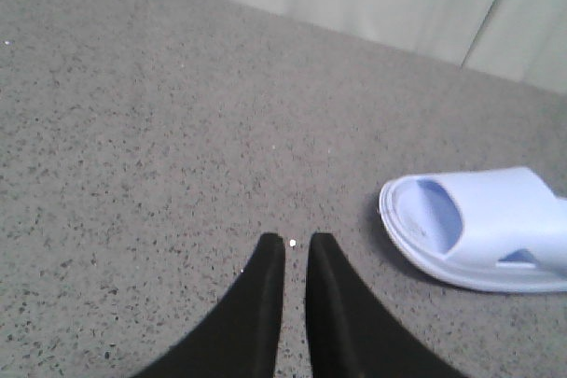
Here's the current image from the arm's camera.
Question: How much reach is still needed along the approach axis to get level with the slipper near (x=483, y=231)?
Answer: 6.3in

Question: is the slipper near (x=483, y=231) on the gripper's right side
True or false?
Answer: true

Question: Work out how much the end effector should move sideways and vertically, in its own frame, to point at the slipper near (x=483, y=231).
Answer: 4.8in to the right, 3.6in down

